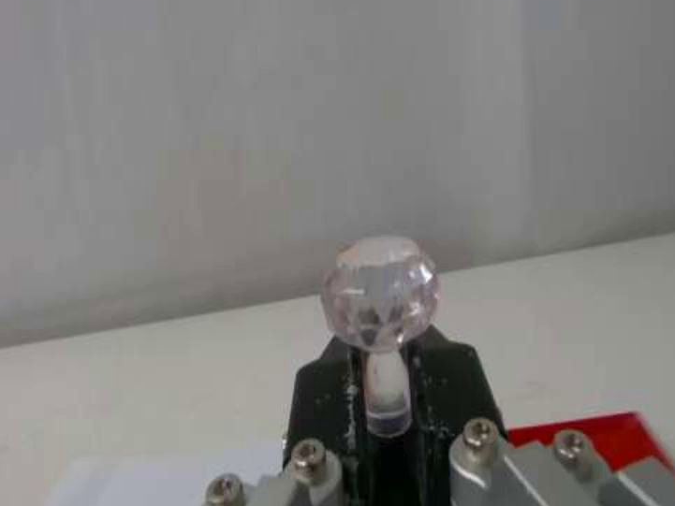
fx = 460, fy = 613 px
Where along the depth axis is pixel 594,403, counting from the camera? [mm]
263 millimetres

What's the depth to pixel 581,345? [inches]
12.3 inches

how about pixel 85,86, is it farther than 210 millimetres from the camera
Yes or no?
Yes

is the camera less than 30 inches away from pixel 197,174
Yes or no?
Yes

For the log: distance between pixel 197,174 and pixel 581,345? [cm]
35.1 centimetres

